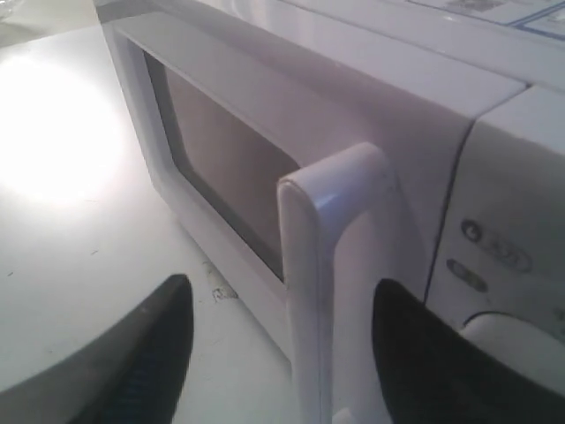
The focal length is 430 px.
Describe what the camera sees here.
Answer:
A pale, boxy object with a raised, rounded edge and a dark recessed panel stands against a light surface with a bright glare on it. Another pale section with small oval features is beside it on the right. Two dark, blurry gripper fingers reach in from the bottom of the view.
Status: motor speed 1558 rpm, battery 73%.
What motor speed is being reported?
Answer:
The reported motor speed is 1558 rpm.
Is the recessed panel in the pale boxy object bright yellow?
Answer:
No, it's dark grey-brown.
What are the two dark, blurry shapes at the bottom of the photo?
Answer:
The gripper's fingers
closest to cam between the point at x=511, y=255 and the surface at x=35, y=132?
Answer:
That would be the point at x=511, y=255.
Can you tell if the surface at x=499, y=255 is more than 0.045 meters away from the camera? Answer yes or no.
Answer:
Yes.
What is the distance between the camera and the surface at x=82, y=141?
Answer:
Its depth is about 0.579 meters.
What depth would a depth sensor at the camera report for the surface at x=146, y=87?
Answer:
0.364 meters or so.
